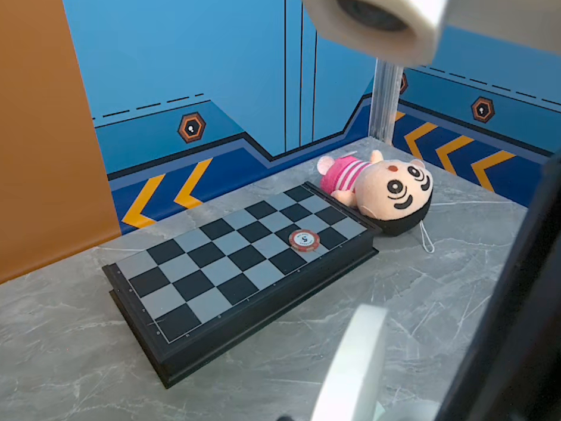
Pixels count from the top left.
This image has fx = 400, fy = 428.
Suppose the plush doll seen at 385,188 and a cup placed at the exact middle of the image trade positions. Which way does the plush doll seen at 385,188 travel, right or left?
Left.
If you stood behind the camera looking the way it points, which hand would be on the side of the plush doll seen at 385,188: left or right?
Right.
